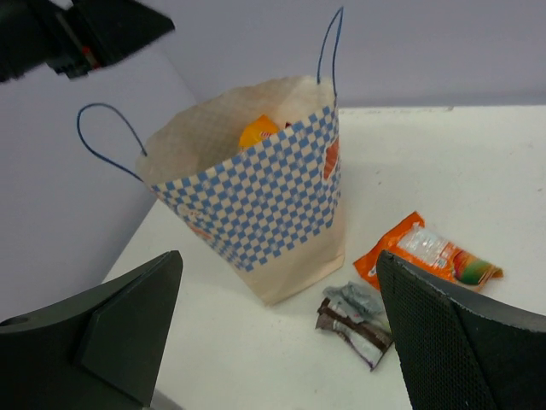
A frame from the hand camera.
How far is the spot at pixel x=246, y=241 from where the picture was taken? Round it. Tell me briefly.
Somewhere near 48 cm.
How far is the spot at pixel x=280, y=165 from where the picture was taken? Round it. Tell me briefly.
Somewhere near 46 cm.
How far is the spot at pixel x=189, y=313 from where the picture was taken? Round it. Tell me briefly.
Somewhere near 65 cm.
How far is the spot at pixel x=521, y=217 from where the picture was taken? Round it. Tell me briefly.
Somewhere near 50 cm.
